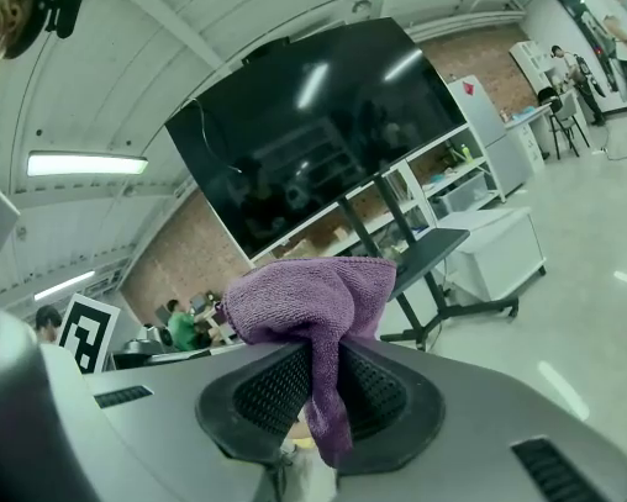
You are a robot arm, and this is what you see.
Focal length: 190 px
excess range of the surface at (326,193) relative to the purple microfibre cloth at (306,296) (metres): 0.622
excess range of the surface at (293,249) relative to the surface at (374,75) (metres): 1.251
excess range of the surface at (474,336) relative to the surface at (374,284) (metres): 0.670
